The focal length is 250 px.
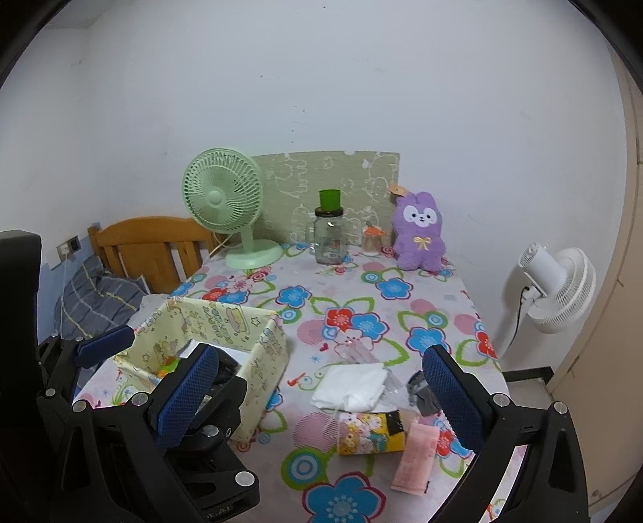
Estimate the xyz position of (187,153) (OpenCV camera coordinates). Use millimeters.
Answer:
(-459, -424, 694)

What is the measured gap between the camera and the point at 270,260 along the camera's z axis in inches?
26.68

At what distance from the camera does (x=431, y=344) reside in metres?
0.379

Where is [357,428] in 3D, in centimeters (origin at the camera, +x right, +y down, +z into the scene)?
(4.3, 17.1, 23.9)

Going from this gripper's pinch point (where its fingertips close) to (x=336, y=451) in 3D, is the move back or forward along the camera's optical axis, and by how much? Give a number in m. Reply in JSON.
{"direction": "forward", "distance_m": 0.107}

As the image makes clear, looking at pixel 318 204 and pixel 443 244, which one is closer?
pixel 443 244

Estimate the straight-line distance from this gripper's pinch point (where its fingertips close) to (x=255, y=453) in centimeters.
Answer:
22.0

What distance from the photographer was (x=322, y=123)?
60.0 cm

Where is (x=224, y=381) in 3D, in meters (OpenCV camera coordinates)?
(-0.128, 0.142, 0.297)

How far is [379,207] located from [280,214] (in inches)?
12.06

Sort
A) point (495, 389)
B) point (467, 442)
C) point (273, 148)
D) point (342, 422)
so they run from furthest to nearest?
point (273, 148)
point (495, 389)
point (342, 422)
point (467, 442)

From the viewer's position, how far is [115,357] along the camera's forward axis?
0.233m

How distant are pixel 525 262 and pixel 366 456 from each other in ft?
2.207

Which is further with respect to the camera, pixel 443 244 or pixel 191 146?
pixel 191 146

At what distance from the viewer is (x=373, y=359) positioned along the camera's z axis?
33.5cm

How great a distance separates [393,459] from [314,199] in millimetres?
670

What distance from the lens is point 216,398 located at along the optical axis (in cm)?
10.2

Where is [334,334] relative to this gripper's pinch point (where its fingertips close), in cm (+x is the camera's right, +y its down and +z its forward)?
(2.4, 6.4, 29.1)

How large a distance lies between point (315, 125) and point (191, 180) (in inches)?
14.44

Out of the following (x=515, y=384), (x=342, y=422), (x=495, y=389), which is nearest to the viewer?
(x=342, y=422)

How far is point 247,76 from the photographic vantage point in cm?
54.4

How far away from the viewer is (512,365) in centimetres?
90.1

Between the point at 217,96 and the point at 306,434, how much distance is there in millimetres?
885

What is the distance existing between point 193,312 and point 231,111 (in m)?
0.624

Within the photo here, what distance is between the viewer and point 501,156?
52.5 centimetres

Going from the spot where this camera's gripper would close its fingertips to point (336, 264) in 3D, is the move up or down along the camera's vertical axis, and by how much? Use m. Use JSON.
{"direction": "up", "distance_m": 0.067}

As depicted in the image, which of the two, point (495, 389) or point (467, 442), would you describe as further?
point (495, 389)
